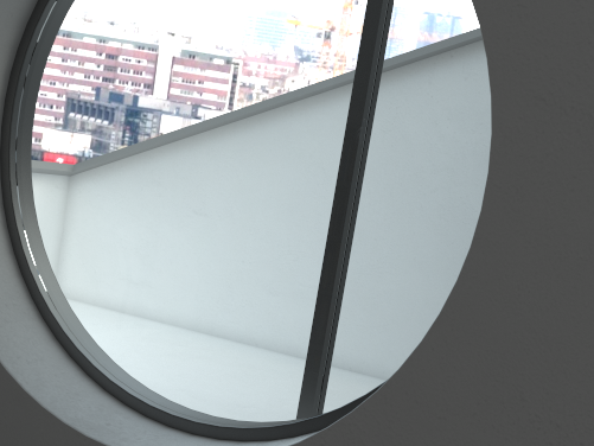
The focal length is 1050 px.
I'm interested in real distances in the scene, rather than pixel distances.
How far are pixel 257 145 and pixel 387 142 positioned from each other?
17.4 meters

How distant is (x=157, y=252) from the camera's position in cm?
2279

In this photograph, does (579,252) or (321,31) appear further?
(321,31)

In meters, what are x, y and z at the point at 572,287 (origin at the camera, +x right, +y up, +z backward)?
(0.51, -0.12, -2.00)

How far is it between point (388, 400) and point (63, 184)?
2122cm

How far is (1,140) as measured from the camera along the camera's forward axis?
293 centimetres

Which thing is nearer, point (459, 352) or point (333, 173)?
point (459, 352)

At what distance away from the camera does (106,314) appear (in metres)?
22.4

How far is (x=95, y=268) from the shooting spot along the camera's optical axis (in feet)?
74.5

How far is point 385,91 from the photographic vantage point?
39.5 meters

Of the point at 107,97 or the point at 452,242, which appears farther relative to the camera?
the point at 452,242

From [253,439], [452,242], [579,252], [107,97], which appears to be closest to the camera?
[579,252]

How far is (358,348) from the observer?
1548 inches

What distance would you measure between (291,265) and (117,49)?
12.9 m

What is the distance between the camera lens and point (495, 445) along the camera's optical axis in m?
2.06

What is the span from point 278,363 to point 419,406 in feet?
66.5

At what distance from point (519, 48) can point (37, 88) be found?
18491mm

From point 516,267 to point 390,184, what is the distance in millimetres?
37739

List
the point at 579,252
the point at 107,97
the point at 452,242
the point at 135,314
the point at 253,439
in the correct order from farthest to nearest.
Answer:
the point at 452,242 > the point at 107,97 > the point at 135,314 > the point at 253,439 > the point at 579,252

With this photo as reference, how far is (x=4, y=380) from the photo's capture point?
2.59 m

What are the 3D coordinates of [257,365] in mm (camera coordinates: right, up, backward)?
(-828, -3015, -22045)

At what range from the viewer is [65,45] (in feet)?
105

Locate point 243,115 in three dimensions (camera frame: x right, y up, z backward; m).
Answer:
(-1.16, 2.30, -22.75)
